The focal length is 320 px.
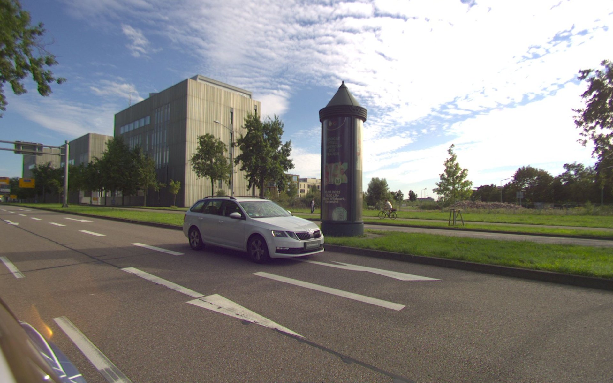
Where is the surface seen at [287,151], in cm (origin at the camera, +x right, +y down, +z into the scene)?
(-158, -423, 3524)

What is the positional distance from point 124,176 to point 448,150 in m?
58.3

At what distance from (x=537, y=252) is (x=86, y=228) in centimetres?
1829

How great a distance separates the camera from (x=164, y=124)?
64973 mm

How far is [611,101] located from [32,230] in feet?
97.3

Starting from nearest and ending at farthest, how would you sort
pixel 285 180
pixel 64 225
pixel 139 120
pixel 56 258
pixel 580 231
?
pixel 56 258
pixel 64 225
pixel 580 231
pixel 285 180
pixel 139 120

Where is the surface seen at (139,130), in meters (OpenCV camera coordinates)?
(-37.44, -13.48, 73.46)

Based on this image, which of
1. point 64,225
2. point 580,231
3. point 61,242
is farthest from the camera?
point 580,231

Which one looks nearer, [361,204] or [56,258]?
[56,258]

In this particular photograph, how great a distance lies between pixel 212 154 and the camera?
39.3 meters

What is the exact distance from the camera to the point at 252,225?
723cm

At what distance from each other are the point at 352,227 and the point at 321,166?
2345 millimetres

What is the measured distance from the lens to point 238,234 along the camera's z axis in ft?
24.2

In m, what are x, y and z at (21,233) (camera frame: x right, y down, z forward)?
(-11.86, 1.77, 13.48)

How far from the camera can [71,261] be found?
24.2 ft

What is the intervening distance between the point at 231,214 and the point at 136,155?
63.4 metres

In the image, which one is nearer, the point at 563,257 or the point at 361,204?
the point at 563,257

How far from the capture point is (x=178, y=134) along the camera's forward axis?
200 feet

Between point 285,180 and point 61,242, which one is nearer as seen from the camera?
point 61,242

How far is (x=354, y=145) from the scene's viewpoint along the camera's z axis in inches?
421

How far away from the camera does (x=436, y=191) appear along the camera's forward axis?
21200mm

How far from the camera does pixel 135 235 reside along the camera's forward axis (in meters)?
12.6

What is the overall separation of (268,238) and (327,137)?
5.25m
